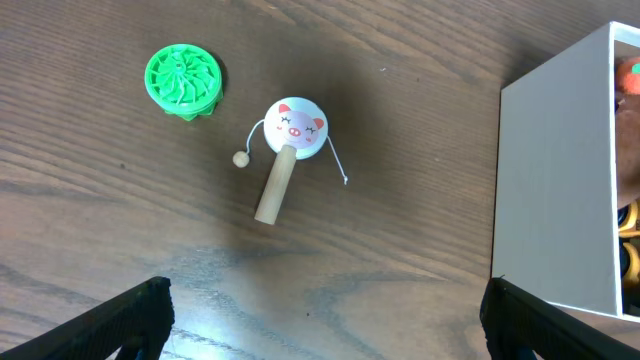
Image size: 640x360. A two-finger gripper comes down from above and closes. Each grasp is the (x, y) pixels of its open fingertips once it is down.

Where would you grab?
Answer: [[253, 138], [336, 145]]

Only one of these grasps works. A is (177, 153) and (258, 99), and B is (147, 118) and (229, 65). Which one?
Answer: B

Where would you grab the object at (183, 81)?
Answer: [[139, 106], [234, 72]]

